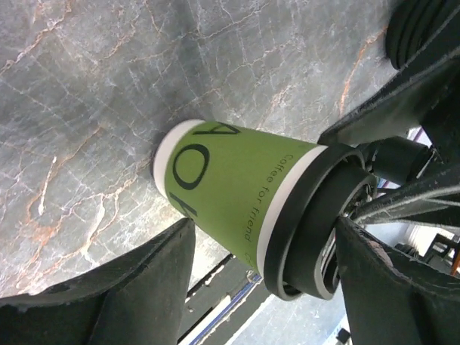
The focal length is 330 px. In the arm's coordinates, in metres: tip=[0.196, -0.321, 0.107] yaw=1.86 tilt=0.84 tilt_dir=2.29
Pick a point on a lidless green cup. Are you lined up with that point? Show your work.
Lidless green cup: pixel (232, 171)
Spot straight below the gripper: (262, 222)
Offset right in the image ~ 0.008 m, after correcting for the viewing angle (in raw pixels, the point is left of the landing spot)
Offset up in the image ~ 0.011 m
Image right, in the arm's axes = (cos(yaw), sin(yaw)) = (cos(1.86), sin(1.86)) = (-0.285, 0.958)
Image up, in the arm's axes = (-sin(yaw), cos(yaw)) = (-0.958, -0.285)
Move = offset right * image right + offset up * image up = 0.008 * (-0.285, 0.958) + 0.011 * (-0.958, -0.285) = (-0.013, 0.005) m
Goal = tip + move = (0.196, -0.321) + (-0.013, 0.005) = (0.183, -0.316) m
Distance to move = sqrt((-0.013)**2 + 0.005**2) = 0.014 m
Lined up (within 0.02 m)? 0.014 < 0.02, so yes
